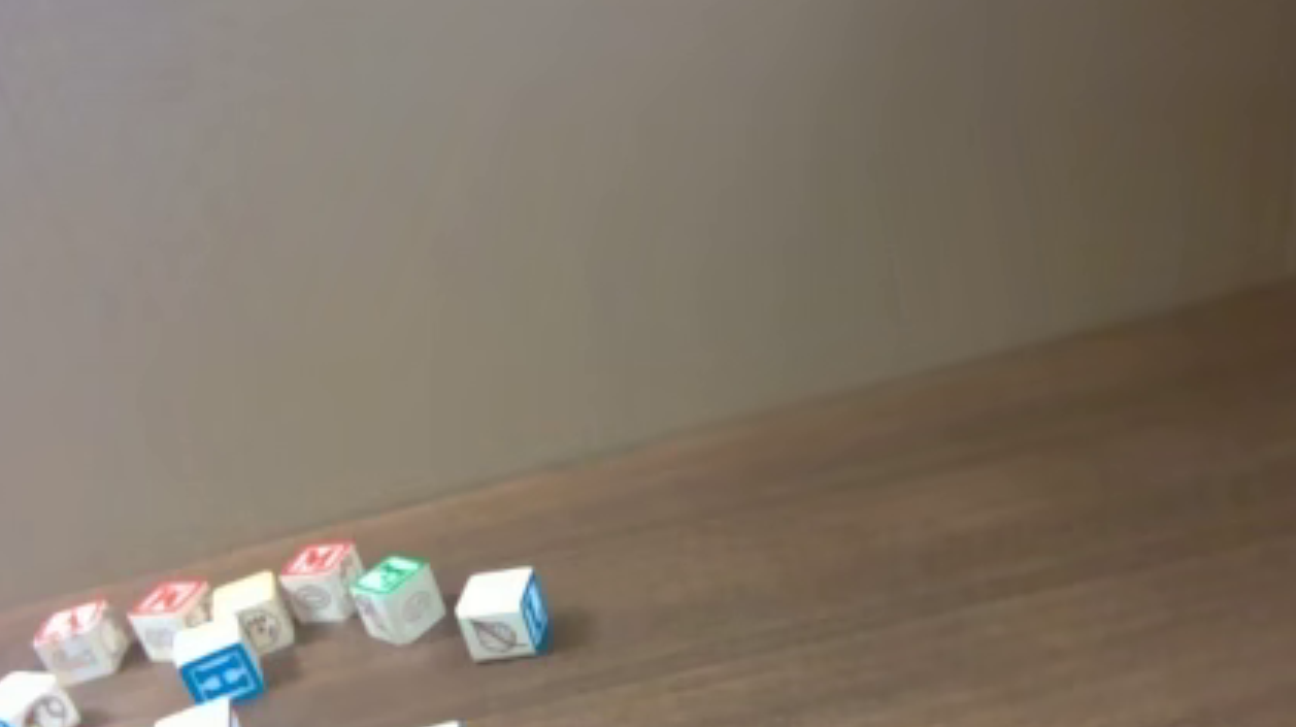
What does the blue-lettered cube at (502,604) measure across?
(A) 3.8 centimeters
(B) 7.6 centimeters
(A) 3.8 centimeters
